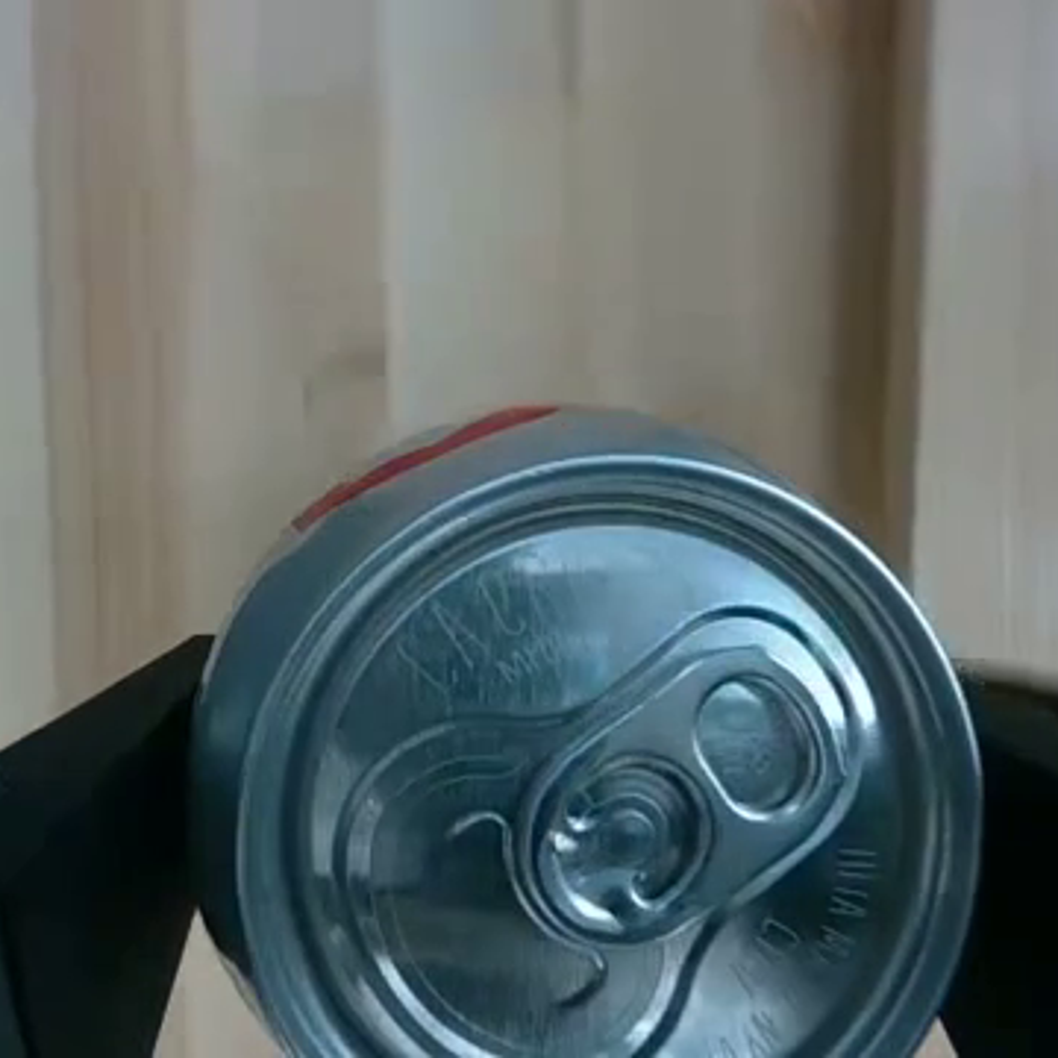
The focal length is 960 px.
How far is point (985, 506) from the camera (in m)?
0.186
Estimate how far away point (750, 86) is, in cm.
22.7
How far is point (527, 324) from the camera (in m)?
0.219
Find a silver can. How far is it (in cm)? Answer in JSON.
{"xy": [589, 797], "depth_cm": 7.6}
